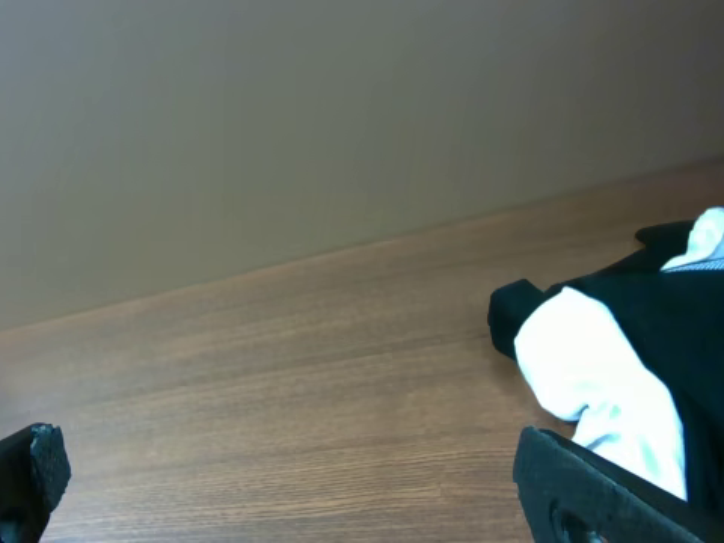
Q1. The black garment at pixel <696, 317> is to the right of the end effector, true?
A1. yes

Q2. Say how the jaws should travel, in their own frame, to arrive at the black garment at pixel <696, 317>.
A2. In the tool frame, the offset from the fingertips to the black garment at pixel <696, 317> is 0.266 m to the right, 0.091 m down and 0.208 m forward.

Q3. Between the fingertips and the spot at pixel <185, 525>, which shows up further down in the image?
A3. The spot at pixel <185, 525> is further down in the image.

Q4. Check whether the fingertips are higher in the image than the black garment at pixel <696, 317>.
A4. No.

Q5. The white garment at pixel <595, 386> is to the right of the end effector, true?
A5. yes

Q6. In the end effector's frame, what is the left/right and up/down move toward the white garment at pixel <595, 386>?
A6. The sideways and vertical offset from the gripper's axis to the white garment at pixel <595, 386> is 0.176 m to the right and 0.109 m down.

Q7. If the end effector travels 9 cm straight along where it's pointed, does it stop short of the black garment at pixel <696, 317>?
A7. yes

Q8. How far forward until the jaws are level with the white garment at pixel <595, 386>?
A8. The white garment at pixel <595, 386> is 0.159 m ahead.

